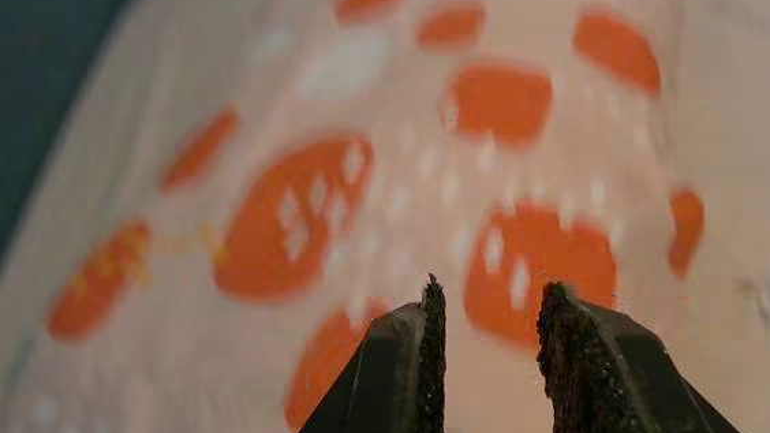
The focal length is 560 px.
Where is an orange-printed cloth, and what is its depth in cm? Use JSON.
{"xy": [444, 111], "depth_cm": 26.7}
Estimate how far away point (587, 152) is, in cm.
25.8
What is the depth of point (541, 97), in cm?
27.0
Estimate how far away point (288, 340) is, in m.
0.225
